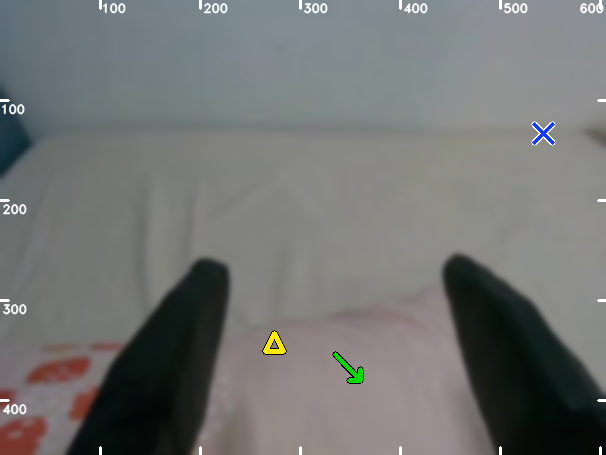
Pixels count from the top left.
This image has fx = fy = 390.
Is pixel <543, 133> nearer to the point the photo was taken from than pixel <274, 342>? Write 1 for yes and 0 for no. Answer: 0
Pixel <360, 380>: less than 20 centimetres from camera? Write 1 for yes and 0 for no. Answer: 0
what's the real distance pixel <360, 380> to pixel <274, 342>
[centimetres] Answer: 8.6
